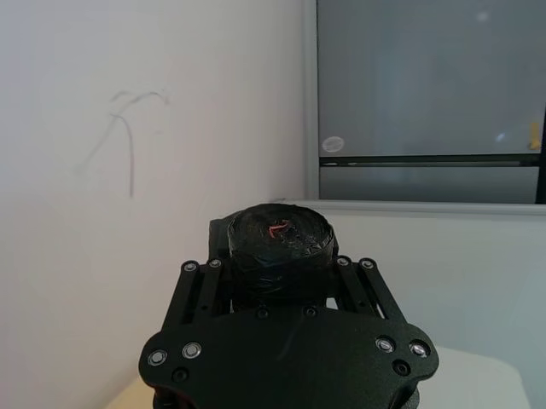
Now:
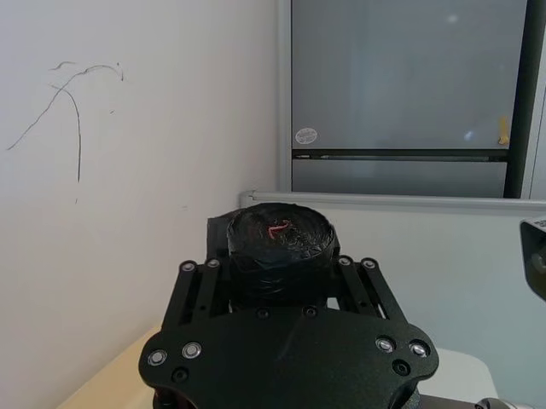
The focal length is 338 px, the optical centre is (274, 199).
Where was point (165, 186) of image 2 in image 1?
[203, 197]
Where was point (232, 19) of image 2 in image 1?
[262, 38]
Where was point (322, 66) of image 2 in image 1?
[348, 76]
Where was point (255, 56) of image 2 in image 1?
[283, 71]
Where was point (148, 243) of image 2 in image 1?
[189, 250]
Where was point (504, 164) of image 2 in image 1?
[536, 168]
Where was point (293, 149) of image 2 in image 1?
[321, 157]
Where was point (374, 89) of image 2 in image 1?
[400, 96]
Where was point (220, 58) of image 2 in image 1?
[251, 75]
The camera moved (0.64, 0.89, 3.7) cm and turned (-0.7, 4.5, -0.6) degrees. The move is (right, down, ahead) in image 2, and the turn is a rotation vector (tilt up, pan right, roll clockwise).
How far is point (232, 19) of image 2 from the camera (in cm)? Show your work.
Same point in image 1: (262, 38)
Lens distortion: small
With the camera's turn undone = (262, 38) rotated by (0.7, -4.5, 0.6) degrees = (237, 32)
Disparity in y = 32 - 19 = 13 px
Pixels from centre = 32 - 199 = -167 px
Depth = (focal length · move down - pixels from centre · move ahead) / disparity = (338 · 0.89 - (-167) · 3.7) / 13 = (300.82 - (-617.9)) / 13 = 918.72 / 13 = 70.7 cm
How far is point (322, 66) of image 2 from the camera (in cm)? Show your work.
Same point in image 1: (348, 76)
Lens distortion: small
With the camera's turn undone = (348, 76) rotated by (0.7, -4.5, 0.6) degrees = (322, 74)
Disparity in y = 74 - 66 = 8 px, too small to triangulate
Depth by eye ≈ 99.6 cm
